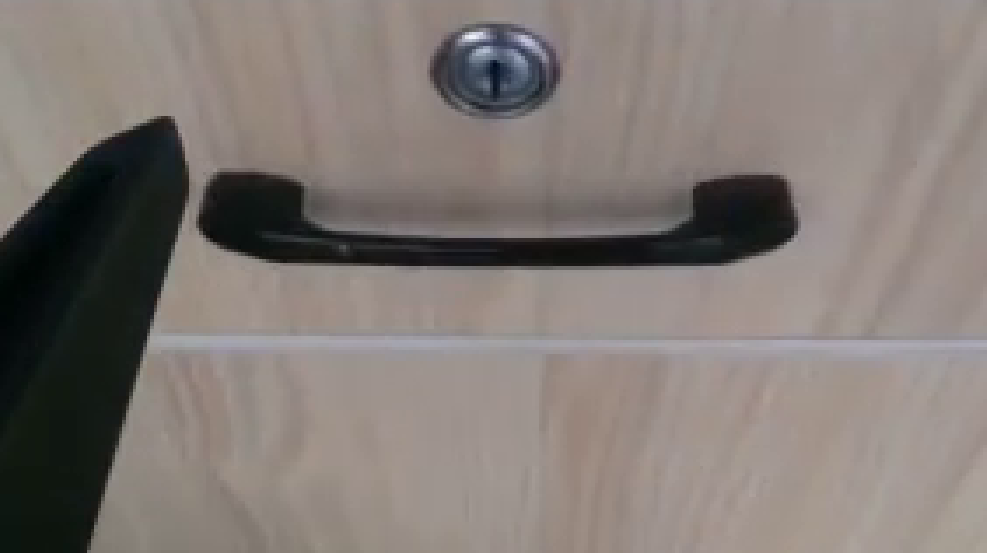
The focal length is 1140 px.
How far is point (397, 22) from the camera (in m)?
0.219
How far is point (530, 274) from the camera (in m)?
0.282
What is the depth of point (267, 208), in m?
0.244
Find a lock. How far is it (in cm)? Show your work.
Pixel: (495, 71)
Opposite edges: (432, 71), (558, 71)
Apparent size = 558 - 432 = 126 px
Real size ≈ 2.5 cm
Distance from the camera = focal length * real size / apparent size = 1140 * 2.5 / 126 = 22.6 cm
